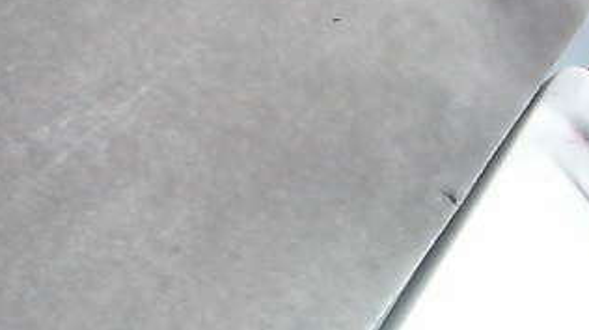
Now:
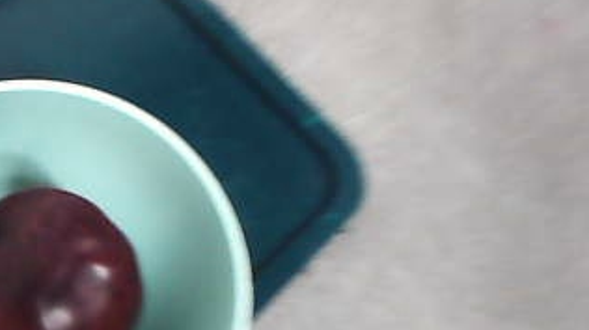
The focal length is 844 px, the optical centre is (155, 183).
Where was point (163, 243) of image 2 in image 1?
out of view
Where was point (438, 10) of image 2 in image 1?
out of view
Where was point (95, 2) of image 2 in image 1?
out of view
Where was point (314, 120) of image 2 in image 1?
out of view
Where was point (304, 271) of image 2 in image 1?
out of view
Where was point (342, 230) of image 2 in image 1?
out of view
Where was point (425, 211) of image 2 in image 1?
out of view
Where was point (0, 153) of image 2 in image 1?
out of view
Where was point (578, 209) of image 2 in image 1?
out of view
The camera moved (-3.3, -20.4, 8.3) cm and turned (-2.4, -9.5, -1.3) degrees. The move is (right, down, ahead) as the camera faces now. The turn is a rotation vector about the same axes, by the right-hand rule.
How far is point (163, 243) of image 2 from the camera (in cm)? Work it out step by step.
Match in image 1: out of view, so can't triangulate
Depth by eye ≈ 28.0 cm
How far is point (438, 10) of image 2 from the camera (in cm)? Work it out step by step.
Match in image 1: out of view, so can't triangulate
Depth by eye ≈ 38.6 cm
